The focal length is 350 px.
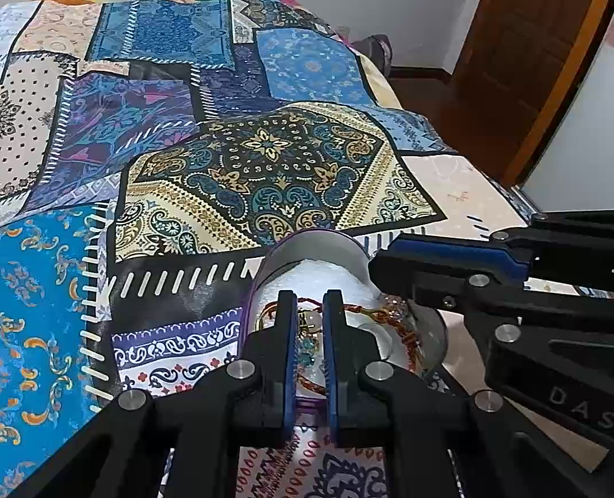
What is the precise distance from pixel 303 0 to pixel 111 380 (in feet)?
5.265

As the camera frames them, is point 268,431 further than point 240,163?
No

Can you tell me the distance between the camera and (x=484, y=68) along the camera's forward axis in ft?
5.437

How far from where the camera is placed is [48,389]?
13.5 cm

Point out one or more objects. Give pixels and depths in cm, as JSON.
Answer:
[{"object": "patchwork quilt", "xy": [42, 313], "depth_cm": 16.1}, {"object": "heart-shaped box", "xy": [311, 239], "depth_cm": 18.9}]

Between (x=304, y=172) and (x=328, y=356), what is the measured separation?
18.5cm

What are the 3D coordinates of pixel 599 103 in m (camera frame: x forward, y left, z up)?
(0.749, -0.918, 0.426)

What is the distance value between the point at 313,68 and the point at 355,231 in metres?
0.448

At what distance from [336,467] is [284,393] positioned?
9.1cm

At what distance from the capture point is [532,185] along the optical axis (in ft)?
3.614

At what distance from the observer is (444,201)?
0.279 meters

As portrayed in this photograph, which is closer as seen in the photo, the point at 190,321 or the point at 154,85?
the point at 190,321

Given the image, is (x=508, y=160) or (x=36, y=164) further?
(x=508, y=160)

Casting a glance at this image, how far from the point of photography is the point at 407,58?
180.7 centimetres

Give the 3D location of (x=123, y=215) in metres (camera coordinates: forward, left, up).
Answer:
(0.201, 0.116, 0.019)

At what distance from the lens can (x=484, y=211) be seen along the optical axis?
0.919 feet

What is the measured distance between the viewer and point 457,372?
179 millimetres

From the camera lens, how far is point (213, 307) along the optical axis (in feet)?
0.612
